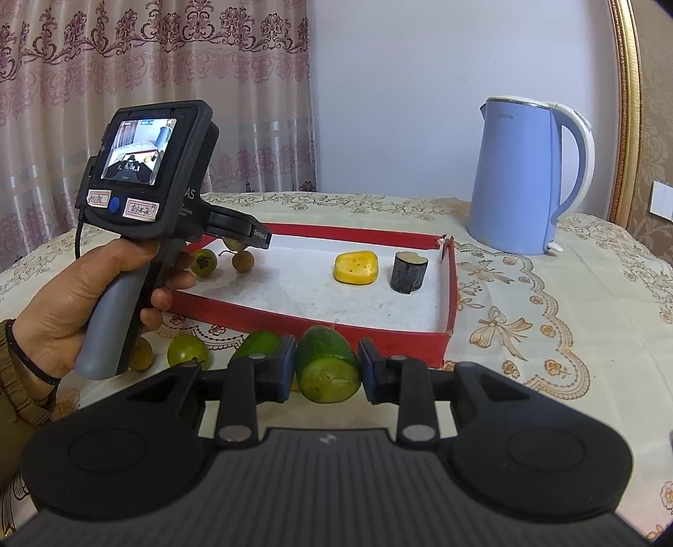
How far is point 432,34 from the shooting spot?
865 mm

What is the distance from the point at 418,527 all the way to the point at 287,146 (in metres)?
1.442

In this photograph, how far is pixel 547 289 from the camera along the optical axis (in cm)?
31.2

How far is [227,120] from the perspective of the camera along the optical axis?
105.8 cm

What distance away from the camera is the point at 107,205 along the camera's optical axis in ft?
0.526

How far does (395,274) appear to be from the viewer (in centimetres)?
32.1

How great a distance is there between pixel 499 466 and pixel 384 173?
1.292 meters

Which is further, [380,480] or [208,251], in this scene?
[208,251]

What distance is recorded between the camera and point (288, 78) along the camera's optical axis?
1210 millimetres

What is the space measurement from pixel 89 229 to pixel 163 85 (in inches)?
24.41

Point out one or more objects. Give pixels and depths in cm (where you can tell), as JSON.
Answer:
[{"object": "box", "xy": [309, 321]}, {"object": "blue kettle", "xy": [522, 177], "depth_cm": 36.9}, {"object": "patterned tablecloth", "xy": [547, 320], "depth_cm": 26.3}]

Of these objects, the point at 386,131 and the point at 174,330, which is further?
the point at 386,131

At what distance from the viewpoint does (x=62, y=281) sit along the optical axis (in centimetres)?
14.4

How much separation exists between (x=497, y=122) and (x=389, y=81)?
0.858m

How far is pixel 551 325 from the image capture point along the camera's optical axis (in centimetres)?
25.5

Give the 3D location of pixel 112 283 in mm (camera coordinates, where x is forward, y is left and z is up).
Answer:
(166, 137, -11)

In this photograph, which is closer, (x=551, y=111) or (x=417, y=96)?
(x=551, y=111)

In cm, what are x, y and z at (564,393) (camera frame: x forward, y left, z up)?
(18.1, -18.9, -10.1)
